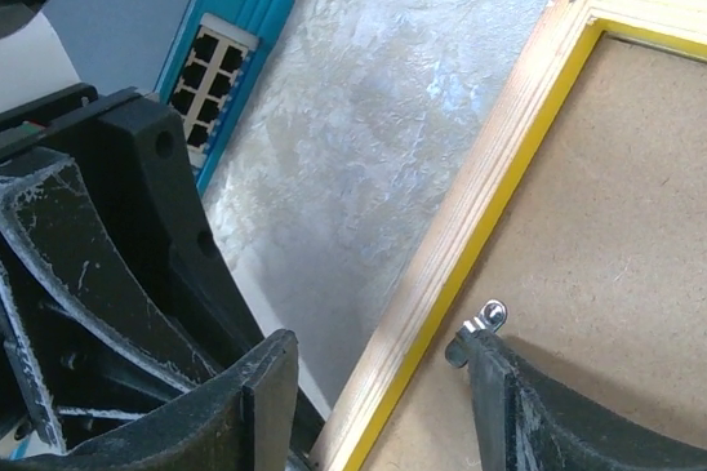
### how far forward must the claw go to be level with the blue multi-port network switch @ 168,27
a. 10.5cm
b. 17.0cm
b

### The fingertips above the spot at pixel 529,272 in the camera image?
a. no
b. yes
a

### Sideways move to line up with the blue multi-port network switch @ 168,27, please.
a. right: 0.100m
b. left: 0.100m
b

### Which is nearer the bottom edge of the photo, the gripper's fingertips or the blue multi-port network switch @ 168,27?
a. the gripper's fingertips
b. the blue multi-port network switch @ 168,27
a

